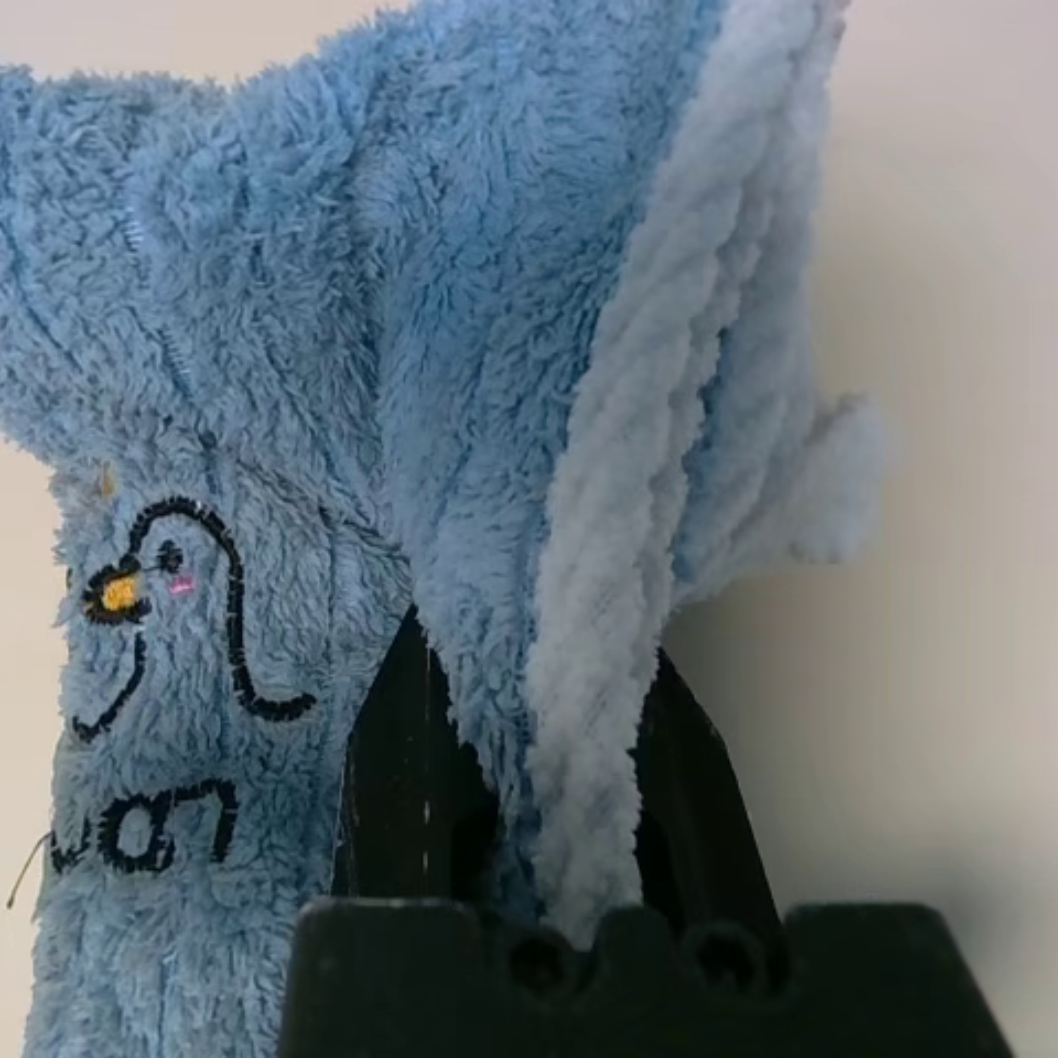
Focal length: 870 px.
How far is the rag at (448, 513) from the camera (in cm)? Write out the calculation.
Actual span ≈ 10.4 cm
Opposite edges: (66, 569), (878, 452)
Span in the image = √((878 - 66)² + (569 - 452)²) = 820 px
Depth = focal length · actual span / span in the image = 870 · 10.4 / 820 = 11.0 cm
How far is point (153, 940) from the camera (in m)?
0.103
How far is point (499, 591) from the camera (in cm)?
8.7
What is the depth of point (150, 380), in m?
0.109
